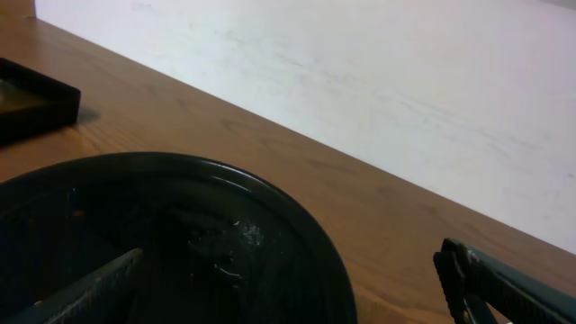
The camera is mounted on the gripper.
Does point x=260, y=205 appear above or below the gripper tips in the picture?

Above

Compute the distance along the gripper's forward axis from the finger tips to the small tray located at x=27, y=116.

11.0 inches

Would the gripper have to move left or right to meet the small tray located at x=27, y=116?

Left

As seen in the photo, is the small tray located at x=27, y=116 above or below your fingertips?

Above

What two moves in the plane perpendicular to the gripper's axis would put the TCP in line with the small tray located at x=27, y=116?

12.9 inches to the left; 1.2 inches down

